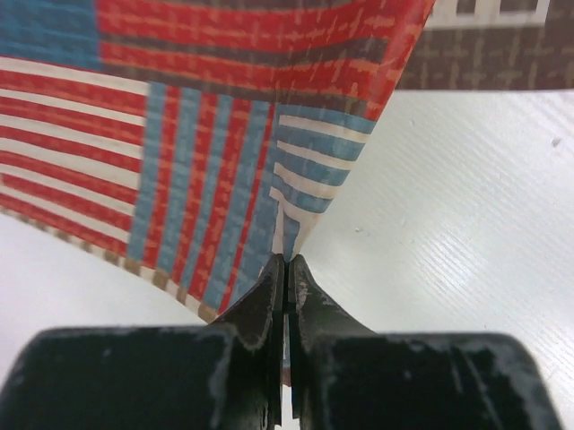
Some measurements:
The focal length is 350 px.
the depth at pixel (x=247, y=313)?
Estimated at 84 millimetres.

Give an estimate of the distance between pixel (x=489, y=295) and pixel (x=247, y=313).
I get 165 millimetres.

What's the z-distance of pixel (x=124, y=198) from the camera?
235 millimetres.

depth from camera for pixel (x=491, y=100)
I'd say 164 millimetres.

Next: pixel (x=63, y=392) or pixel (x=196, y=308), which is closer to the camera?
Looks like pixel (x=63, y=392).

From the camera, how far is pixel (x=489, y=295)?
194 millimetres from the camera.

